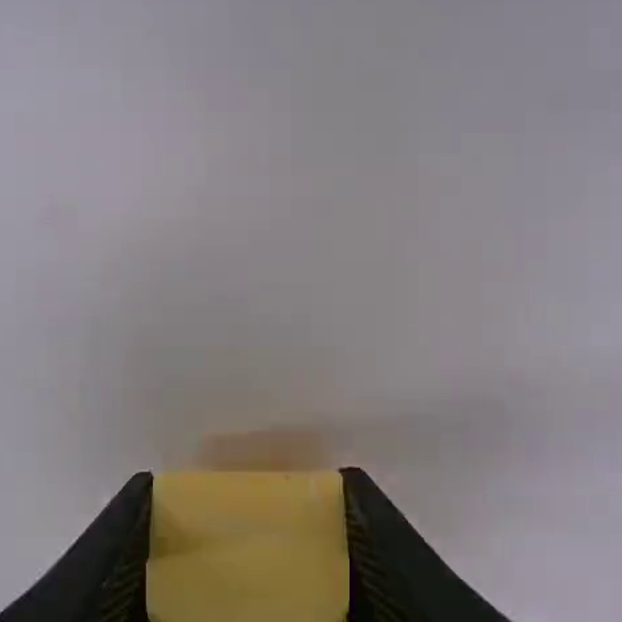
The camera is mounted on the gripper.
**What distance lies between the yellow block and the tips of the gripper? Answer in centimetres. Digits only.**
1.3

